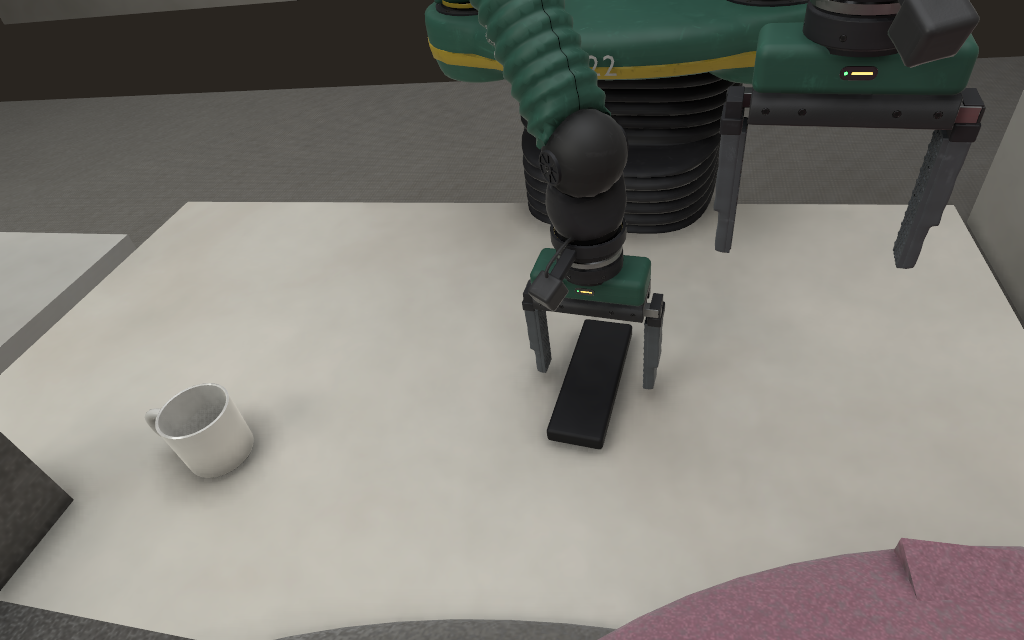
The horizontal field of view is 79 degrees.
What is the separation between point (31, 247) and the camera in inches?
48.16

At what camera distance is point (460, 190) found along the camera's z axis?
6.717 ft

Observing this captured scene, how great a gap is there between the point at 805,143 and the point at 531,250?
149.0 cm

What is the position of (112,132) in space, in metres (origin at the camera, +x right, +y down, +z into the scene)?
(-1.837, -0.862, 2.843)

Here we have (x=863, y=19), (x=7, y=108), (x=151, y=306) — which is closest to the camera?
(x=863, y=19)

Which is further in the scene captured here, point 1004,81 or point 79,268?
point 1004,81

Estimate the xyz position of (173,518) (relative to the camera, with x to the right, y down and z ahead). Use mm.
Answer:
(-353, 207, 644)

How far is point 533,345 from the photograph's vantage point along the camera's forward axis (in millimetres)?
685

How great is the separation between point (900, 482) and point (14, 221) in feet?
9.304

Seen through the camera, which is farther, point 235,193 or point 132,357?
point 235,193

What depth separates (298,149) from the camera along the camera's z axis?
2.449m

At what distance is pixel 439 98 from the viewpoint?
2661 mm

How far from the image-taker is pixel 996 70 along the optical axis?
2.211m

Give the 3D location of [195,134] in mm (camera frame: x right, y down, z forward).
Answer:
(-1382, -810, 2700)

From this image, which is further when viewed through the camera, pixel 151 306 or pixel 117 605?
pixel 151 306

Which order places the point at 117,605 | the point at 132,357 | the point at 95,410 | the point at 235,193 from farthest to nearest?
the point at 235,193 → the point at 132,357 → the point at 95,410 → the point at 117,605

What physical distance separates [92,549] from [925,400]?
2.841 ft

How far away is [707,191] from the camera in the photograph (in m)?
0.935

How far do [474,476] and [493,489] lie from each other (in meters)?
0.026

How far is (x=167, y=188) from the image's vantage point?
2.334 metres

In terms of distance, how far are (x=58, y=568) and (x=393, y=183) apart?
5.534 feet

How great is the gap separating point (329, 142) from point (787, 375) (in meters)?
2.195

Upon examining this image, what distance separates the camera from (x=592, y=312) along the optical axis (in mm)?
608
